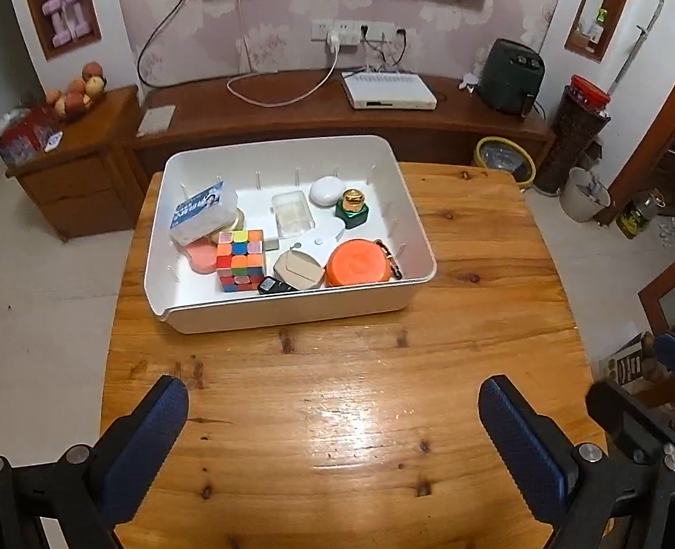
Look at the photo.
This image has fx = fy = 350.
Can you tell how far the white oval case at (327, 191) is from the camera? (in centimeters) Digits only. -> 49.6
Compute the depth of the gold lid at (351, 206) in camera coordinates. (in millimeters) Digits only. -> 456
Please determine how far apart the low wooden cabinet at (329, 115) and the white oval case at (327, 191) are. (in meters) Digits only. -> 0.743
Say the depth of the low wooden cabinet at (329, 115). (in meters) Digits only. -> 1.107
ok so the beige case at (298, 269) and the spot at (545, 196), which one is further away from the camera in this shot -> spot at (545, 196)
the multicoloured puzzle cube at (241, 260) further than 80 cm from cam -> No
